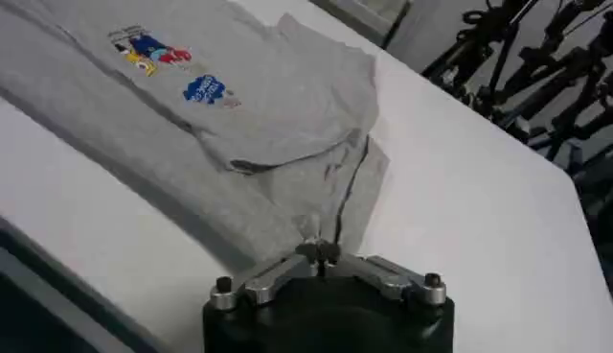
The estimated depth of pixel (403, 239) from the camera is 32.6 cm.
Straight-line distance, pixel (41, 61) to pixel (403, 239): 38.4 cm.
The straight-line distance between pixel (570, 313) and pixel (91, 117) is 53.2 cm.
A string stretched from pixel (103, 40) to pixel (246, 21) would measure 20.2 cm.
From the lens, pixel (84, 138) is about 26.0 cm away.
The camera sees pixel (246, 21) at a depth of 46.4 cm.
